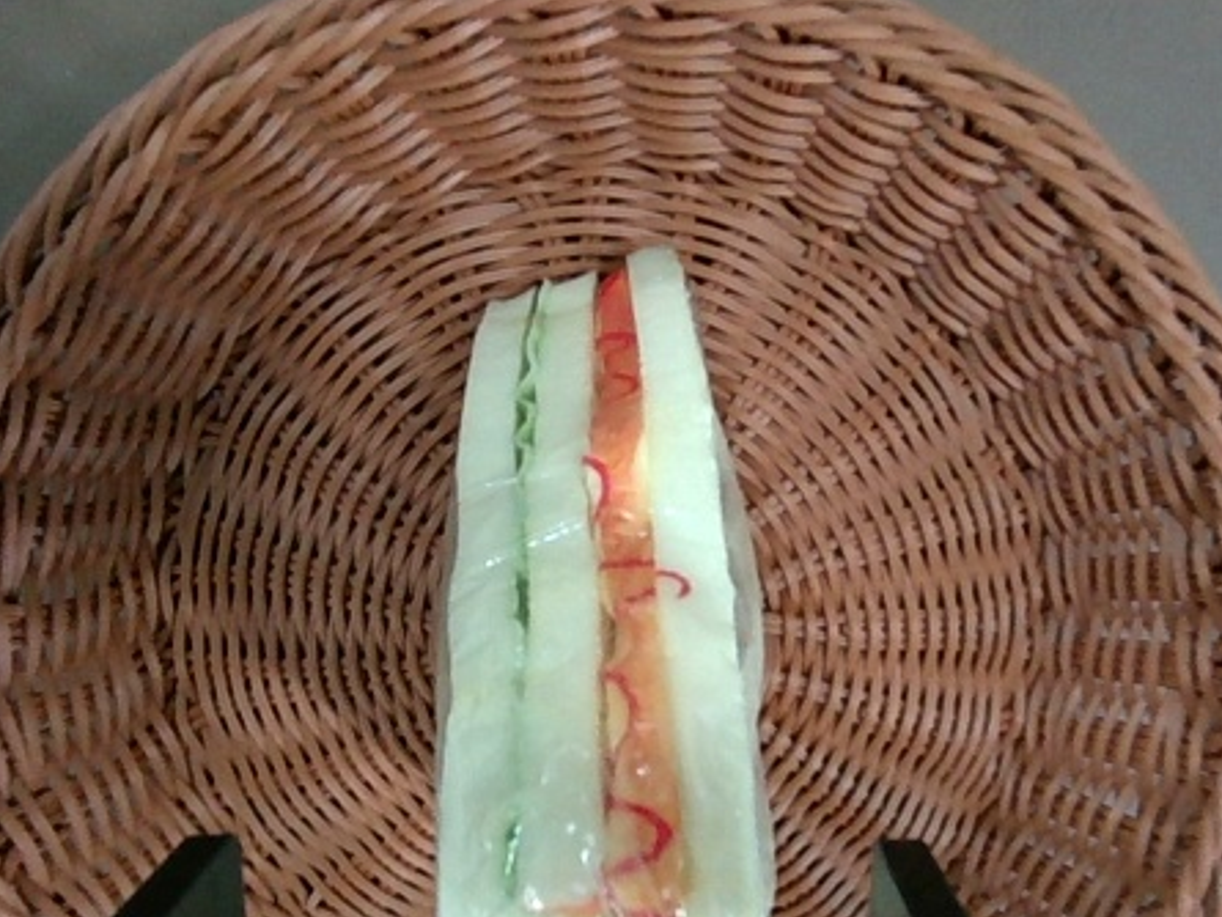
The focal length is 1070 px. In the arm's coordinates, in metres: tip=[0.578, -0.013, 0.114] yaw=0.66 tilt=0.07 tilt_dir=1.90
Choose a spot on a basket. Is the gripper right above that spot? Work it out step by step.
Basket: at (995, 396)
Spot straight below the gripper: (565, 854)
Gap right in the image ≈ 0.100 m
Gap up in the image ≈ 0.070 m
Image right, in the arm's axes = (cos(yaw), sin(yaw)) = (cos(0.66), sin(0.66)) = (0.790, 0.613)
Image up, in the arm's axes = (-sin(yaw), cos(yaw)) = (-0.613, 0.790)
Move = gap right · image right + gap up · image up = 0.100 · (0.790, 0.613) + 0.070 · (-0.613, 0.790) = (0.036, 0.117) m
New position = tip + move = (0.578, -0.013) + (0.036, 0.117) = (0.614, 0.104) m
Distance to move = √(0.036² + 0.117²) = 0.122 m
Lined up (within 0.02 m)? 0.122 ≥ 0.02, so no
